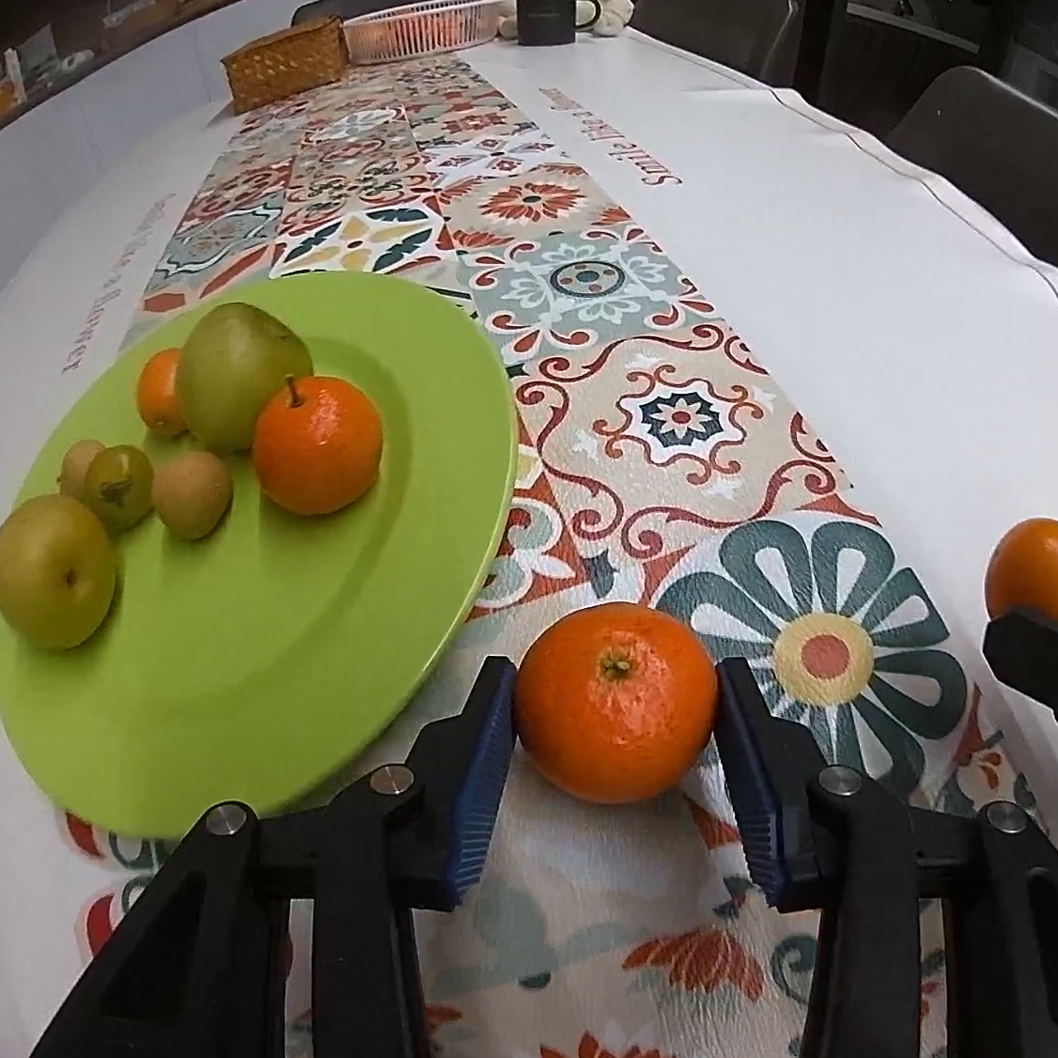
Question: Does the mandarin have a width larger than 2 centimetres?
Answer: yes

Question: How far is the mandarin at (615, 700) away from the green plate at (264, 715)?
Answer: about 8.9 centimetres

